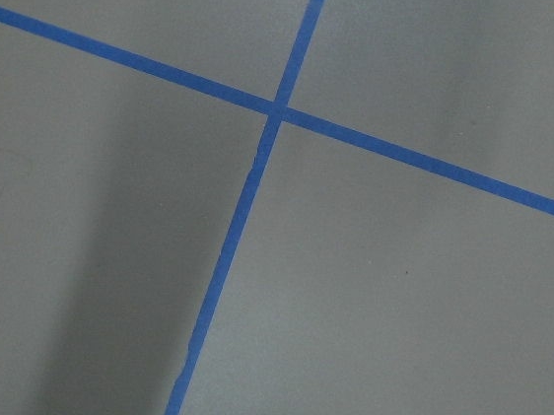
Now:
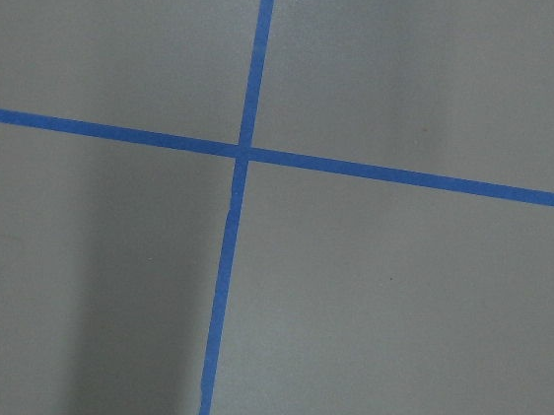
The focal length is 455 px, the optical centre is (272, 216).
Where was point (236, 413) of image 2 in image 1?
[219, 379]
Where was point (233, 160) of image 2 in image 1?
[265, 117]
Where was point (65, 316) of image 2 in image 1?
[62, 247]
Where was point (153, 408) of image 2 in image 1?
[135, 358]
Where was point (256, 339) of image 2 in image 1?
[254, 308]
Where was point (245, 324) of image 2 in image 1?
[246, 291]
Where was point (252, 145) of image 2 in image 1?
[289, 105]
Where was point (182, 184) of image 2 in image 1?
[208, 133]
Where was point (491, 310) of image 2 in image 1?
[505, 325]
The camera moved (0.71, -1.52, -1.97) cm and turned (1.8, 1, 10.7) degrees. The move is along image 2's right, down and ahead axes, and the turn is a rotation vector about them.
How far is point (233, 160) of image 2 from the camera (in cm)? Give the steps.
Match in image 1: (265, 117)
Lens distortion: small
With the camera's turn undone = (265, 117) rotated by (-1.8, -1, -10.7) degrees = (240, 135)
Disparity in y = 135 - 160 = -25 px
Pixels from centre = 135 - 216 = -81 px
Depth = (focal length · move down - pixels from centre · move ahead) / disparity = (455 · (-1.52) - (-81) · (-1.97)) / (-25) = (-691.6 - 159.57) / (-25) = -851.17 / (-25) = 34.0 cm
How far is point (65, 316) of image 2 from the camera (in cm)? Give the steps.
Match in image 1: (62, 247)
Lens distortion: small
With the camera's turn undone = (62, 247) rotated by (-1.8, -1, -10.7) degrees = (62, 301)
Disparity in y = 301 - 316 = -15 px
Pixels from centre = 301 - 216 = 85 px
Depth = (focal length · move down - pixels from centre · move ahead) / disparity = (455 · (-1.52) - 85 · (-1.97)) / (-15) = (-691.6 - (-167.45)) / (-15) = -524.15 / (-15) = 34.9 cm
